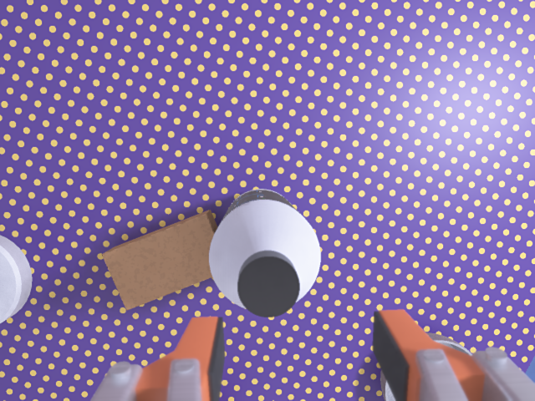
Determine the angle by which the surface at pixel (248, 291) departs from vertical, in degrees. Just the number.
90
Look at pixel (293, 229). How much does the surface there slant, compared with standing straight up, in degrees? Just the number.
30
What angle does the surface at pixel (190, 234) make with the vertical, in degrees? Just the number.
90
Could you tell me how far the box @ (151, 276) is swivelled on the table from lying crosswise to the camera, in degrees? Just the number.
21
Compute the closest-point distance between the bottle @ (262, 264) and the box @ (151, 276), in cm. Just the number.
0.4
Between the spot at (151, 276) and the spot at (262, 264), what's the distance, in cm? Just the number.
19.1
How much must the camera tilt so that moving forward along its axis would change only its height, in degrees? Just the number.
6
